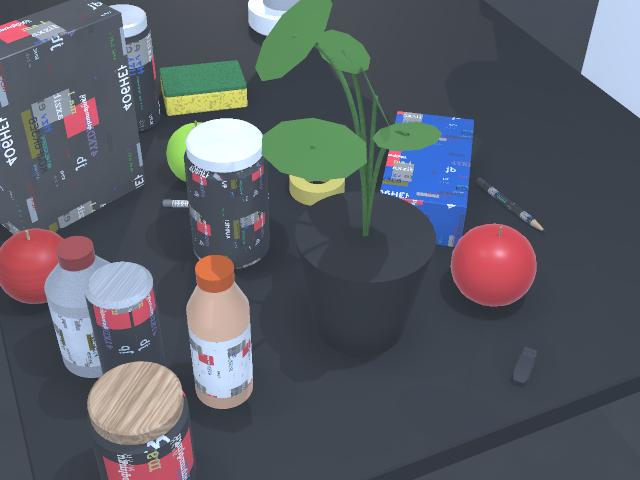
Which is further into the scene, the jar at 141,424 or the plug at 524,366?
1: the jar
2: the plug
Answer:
2
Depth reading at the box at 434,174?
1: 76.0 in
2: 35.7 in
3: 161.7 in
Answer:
2
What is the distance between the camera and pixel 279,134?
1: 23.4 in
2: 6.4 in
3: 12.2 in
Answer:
1
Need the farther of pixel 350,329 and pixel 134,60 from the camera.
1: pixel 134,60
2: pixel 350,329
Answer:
1
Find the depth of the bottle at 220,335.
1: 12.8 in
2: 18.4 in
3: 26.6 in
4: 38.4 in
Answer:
3
